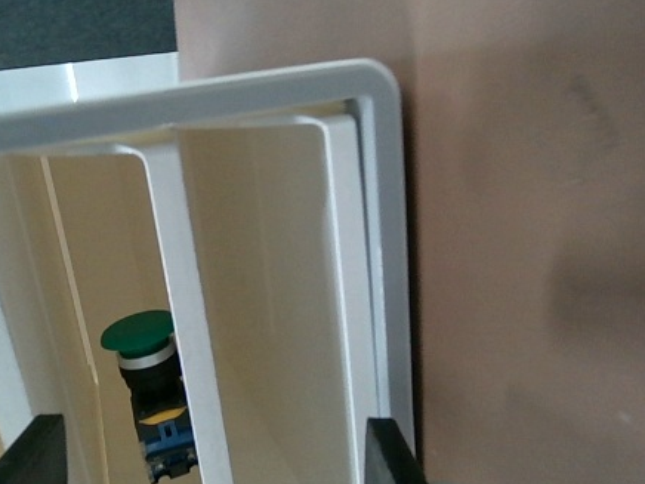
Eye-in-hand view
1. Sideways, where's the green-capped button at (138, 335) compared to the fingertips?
4.5 centimetres to the left.
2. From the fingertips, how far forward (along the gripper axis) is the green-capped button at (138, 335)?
About 12.0 centimetres along the axis.
